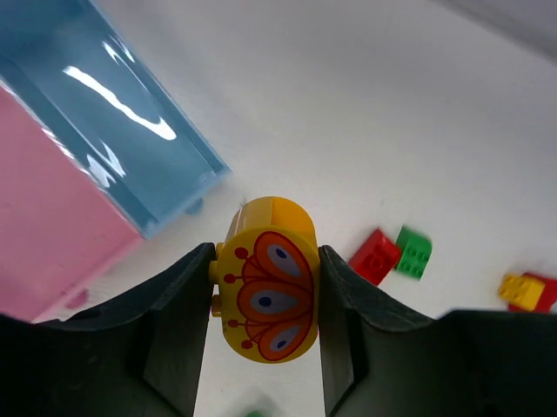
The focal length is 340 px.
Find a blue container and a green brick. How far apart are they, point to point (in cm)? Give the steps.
Blue container: at (66, 62), depth ≈ 26.4 cm
Green brick: at (414, 247), depth ≈ 34.3 cm
Offset in the image plane ≈ 34.1 cm
Depth offset = 34.3 - 26.4 = 7.9 cm
Straight-line distance = √(offset in the image plane² + depth offset²) = √(34.1² + 7.9²) = 35.0 cm
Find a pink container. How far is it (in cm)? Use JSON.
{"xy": [63, 232], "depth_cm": 27.5}
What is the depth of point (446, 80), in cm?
35.6
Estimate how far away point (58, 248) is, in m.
0.275
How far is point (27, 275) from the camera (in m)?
0.272
